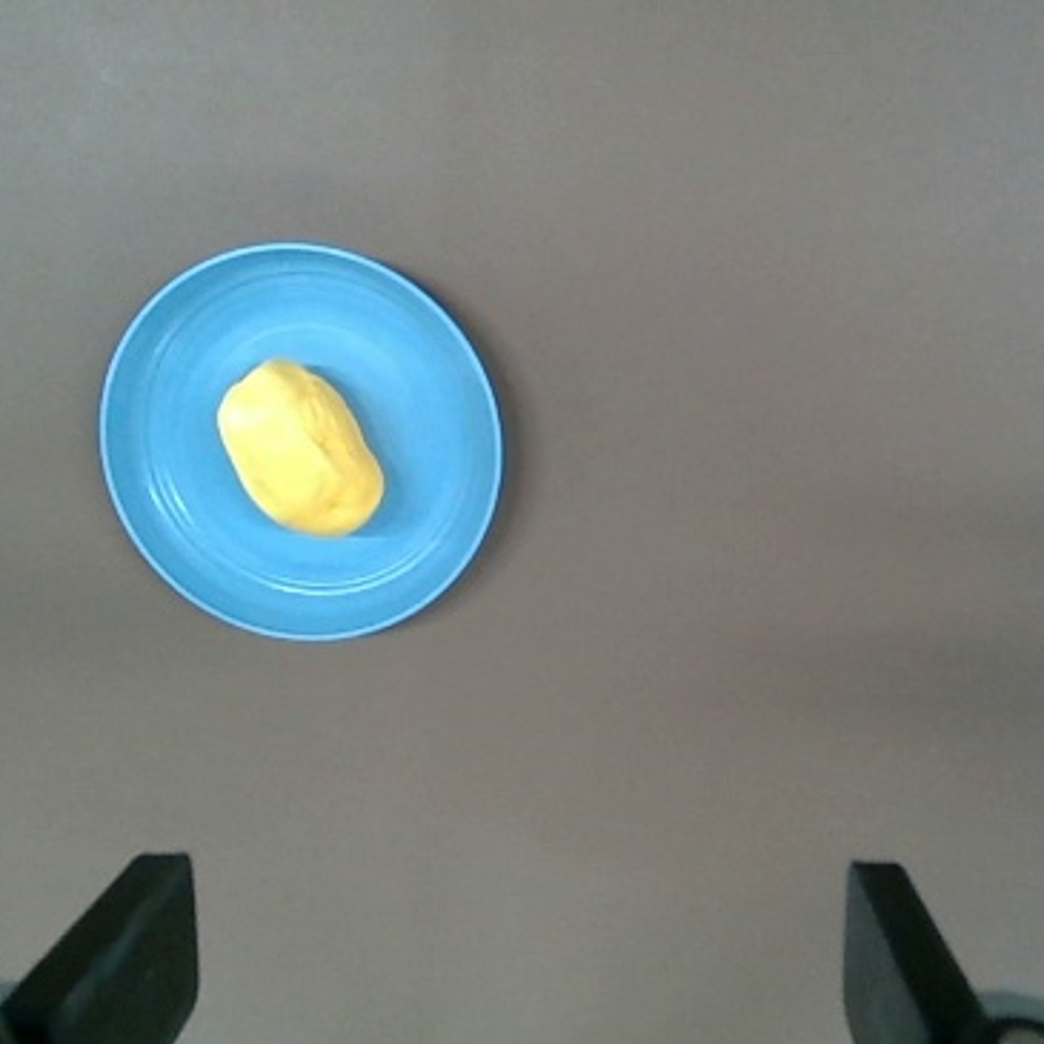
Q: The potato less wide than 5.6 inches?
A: yes
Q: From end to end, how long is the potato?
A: 3.4 inches
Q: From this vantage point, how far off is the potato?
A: 20.2 inches
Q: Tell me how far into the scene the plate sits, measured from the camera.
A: 21.8 inches
